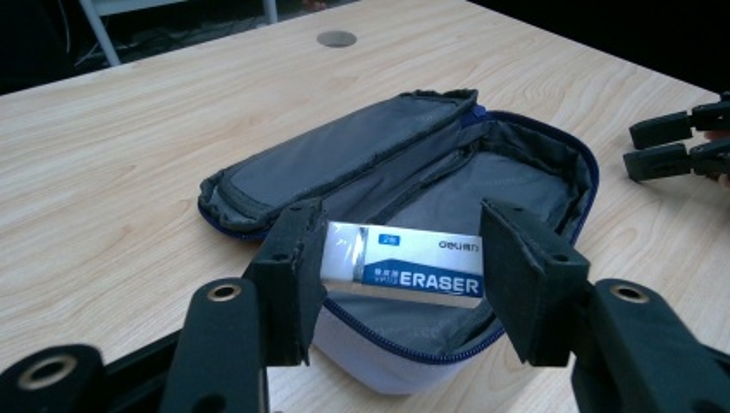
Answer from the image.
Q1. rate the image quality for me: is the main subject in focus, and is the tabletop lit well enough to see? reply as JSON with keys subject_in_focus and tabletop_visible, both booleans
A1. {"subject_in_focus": true, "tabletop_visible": true}

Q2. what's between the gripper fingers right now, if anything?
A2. a boxed-sleeve eraser, white and blue

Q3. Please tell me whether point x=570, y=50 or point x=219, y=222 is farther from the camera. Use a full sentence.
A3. Of point x=570, y=50 and point x=219, y=222, the more remote from the camera is point x=570, y=50.

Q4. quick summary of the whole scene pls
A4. A black two-finger gripper is holding an eraser over an unzipped pouch with a grey lining, on a light wood-grain table. Part of another black gripper shows at the right edge. There's a round hole in the tabletop towards the back, and the area beyond the table is dark.

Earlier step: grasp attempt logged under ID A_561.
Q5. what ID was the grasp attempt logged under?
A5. A_561

